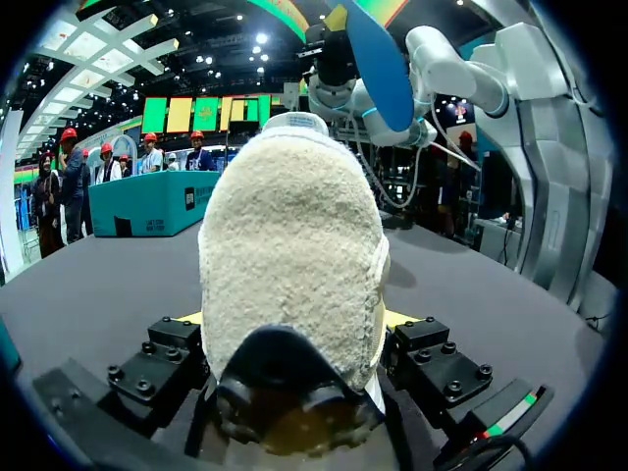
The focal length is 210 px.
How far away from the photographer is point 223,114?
4.22 meters

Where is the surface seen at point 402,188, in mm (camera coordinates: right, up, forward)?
(1369, 634, 2673)

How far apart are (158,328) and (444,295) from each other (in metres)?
0.25

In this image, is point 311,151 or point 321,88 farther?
point 321,88

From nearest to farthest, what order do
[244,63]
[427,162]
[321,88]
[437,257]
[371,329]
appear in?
[371,329] < [437,257] < [321,88] < [427,162] < [244,63]

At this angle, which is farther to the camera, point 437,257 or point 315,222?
point 437,257

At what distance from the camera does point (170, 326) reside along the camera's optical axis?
0.07 meters

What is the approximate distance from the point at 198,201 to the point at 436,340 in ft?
1.91

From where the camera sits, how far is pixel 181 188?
405 mm

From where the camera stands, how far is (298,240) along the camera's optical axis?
64 millimetres

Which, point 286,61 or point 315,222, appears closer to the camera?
point 315,222

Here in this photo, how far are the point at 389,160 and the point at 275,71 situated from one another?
4419 mm

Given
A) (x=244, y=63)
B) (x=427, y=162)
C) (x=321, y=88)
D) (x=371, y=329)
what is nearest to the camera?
(x=371, y=329)

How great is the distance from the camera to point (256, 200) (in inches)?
2.55

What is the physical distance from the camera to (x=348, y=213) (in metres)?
0.07

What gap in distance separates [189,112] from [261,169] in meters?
5.68

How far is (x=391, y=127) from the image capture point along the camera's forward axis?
21.8cm

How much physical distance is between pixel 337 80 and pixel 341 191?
35.1 cm

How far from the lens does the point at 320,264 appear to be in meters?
0.06

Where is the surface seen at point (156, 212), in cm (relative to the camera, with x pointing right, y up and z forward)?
(-31.7, 4.5, 35.6)

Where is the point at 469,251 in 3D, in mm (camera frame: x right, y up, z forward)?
(326, -36, 319)

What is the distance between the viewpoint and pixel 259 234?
0.209 feet

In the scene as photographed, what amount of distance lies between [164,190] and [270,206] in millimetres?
406
